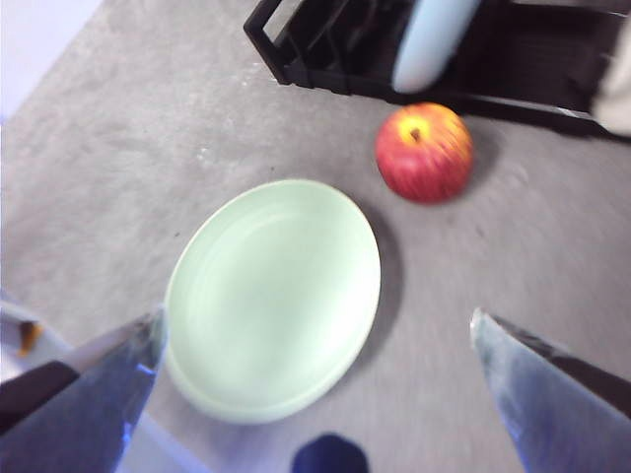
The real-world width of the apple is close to 7.1 centimeters.
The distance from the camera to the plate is 38.6 centimeters.
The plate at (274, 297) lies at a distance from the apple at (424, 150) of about 17.7 centimeters.
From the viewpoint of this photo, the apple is 31.4 centimeters away.
